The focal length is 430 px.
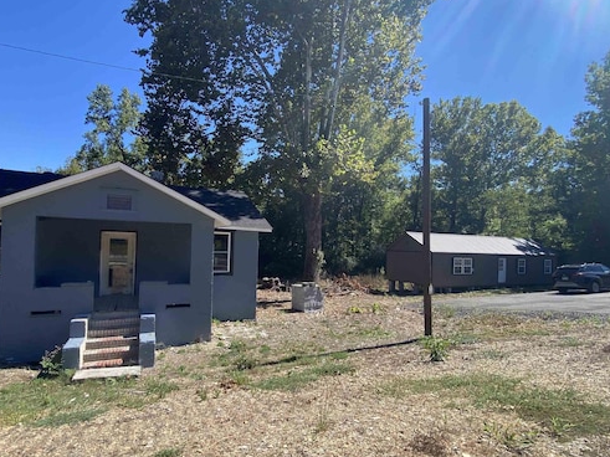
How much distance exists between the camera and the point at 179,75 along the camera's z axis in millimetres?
19816

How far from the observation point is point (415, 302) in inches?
728

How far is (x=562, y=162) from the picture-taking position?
4156cm

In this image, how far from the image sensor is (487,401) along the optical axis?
523cm

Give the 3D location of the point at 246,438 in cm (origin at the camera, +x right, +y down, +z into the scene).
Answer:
(-59, 211, 418)

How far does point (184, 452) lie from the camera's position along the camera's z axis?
384 cm

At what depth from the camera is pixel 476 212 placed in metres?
39.7

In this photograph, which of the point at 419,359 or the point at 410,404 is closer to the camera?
the point at 410,404

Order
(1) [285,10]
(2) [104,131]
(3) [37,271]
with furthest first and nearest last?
(2) [104,131] → (1) [285,10] → (3) [37,271]

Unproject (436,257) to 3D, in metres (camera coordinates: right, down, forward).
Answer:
(6.95, 1.57, 22.91)

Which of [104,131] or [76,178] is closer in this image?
[76,178]

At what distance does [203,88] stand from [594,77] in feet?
113

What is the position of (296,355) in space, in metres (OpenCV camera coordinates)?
(-0.18, 2.55, 8.46)

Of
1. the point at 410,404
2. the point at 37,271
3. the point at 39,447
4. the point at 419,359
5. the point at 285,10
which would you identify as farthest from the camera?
the point at 285,10

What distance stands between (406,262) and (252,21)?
14327mm

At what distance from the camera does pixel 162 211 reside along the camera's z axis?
9.71 meters

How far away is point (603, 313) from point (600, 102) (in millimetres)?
30549

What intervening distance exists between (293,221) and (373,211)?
26.2 ft

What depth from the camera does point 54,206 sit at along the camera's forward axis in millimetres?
8691

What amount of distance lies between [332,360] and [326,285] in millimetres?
13573

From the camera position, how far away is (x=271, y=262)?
28849mm

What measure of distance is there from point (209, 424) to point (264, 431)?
68cm
